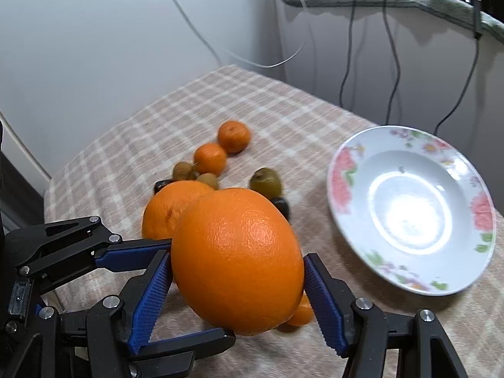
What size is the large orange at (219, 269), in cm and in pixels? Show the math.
True size ≈ 5.8 cm
Edges: (178, 287), (295, 237)
Size in the image = √((295 - 178)² + (287 - 237)²) = 127 px
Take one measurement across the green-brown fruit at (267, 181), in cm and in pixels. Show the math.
True size ≈ 2.9 cm
Edges: (253, 174), (282, 190)
Size in the image = √((282 - 253)² + (190 - 174)²) = 33 px
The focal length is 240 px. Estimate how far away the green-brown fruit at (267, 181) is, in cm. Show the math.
Distance = focal length × true size / size in the image = 240 × 2.9 / 33 = 21.1 cm
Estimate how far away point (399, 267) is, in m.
0.134
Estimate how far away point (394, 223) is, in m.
0.173
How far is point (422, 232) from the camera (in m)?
0.159
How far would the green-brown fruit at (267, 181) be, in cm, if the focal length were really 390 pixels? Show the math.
Distance = focal length × true size / size in the image = 390 × 2.9 / 33 = 34.3 cm
